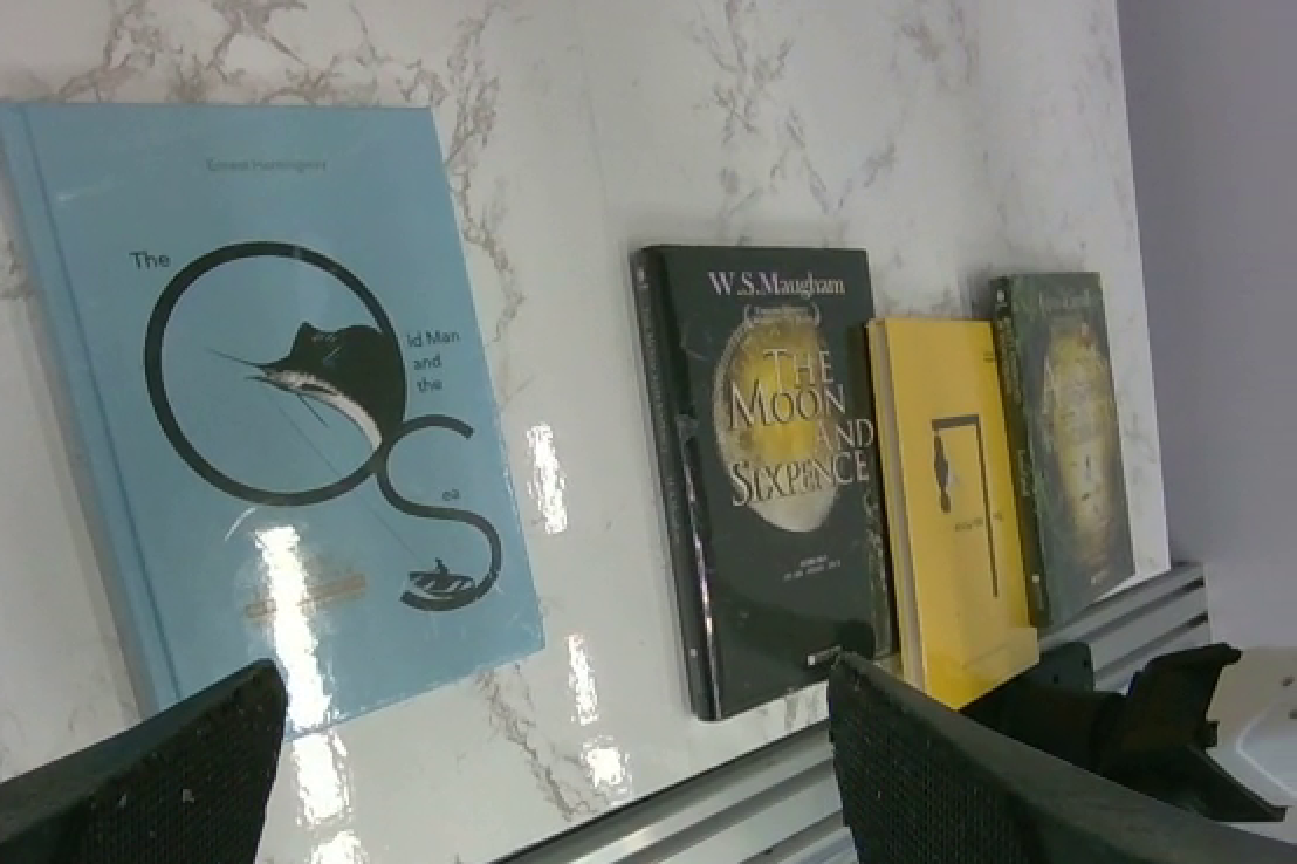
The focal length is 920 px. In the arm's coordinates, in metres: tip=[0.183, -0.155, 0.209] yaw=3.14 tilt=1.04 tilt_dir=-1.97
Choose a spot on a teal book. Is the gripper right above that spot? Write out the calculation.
Teal book: pixel (249, 270)
Spot straight below the gripper: (244, 632)
Error right in the image ≈ 0.000 m
Error up in the image ≈ 0.122 m
Image right, in the arm's axes = (cos(yaw), sin(yaw)) = (cos(3.14), sin(3.14)) = (-1.000, 0.002)
Image up, in the arm's axes = (-sin(yaw), cos(yaw)) = (-0.002, -1.000)
Move = error right × image right + error up × image up = 0.000 × (-1.000, 0.002) + 0.122 × (-0.002, -1.000) = (0.000, -0.122) m
Goal = tip + move = (0.183, -0.155) + (0.000, -0.122) = (0.183, -0.277) m
Distance to move = √(0.000² + (-0.122)²) = 0.122 m
Lined up (within 0.02 m)? 0.122 ≥ 0.02, so no
